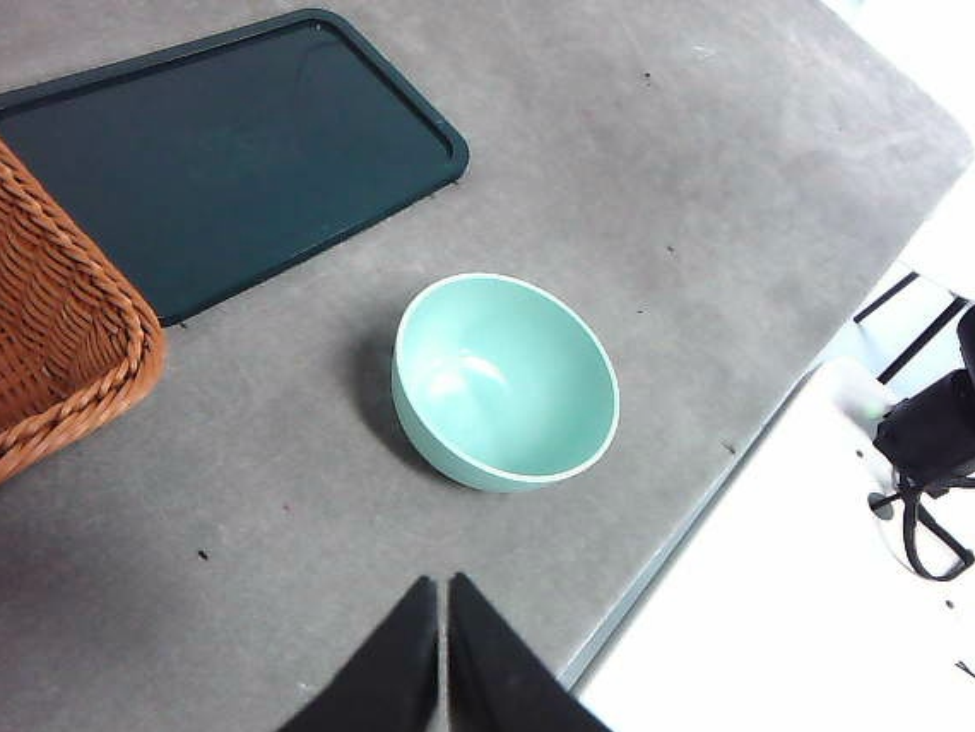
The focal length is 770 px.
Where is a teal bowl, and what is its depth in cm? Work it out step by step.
Location: (503, 378)
Edge pixels: (390, 383), (616, 383)
Apparent span = 616 − 390 = 226 px
Real span ≈ 12.1 cm
Depth = focal length × real span / apparent span = 770 × 12.1 / 226 = 41.2 cm
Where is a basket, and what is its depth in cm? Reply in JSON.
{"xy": [12, 342], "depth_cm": 35.4}
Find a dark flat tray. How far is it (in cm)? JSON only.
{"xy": [226, 156], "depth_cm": 45.8}
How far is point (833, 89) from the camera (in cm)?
77.4
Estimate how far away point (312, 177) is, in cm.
47.4
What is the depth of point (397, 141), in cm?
51.7
